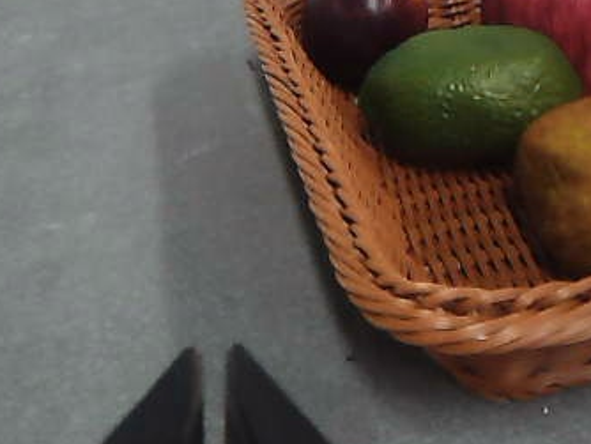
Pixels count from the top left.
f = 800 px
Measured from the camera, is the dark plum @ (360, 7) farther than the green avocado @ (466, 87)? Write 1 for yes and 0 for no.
1
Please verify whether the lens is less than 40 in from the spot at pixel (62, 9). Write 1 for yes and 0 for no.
1
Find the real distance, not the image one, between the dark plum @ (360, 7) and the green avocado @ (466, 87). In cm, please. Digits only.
9.0
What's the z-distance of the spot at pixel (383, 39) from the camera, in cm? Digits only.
38.3
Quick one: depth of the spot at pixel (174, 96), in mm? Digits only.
457
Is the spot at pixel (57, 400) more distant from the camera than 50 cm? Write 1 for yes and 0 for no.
0
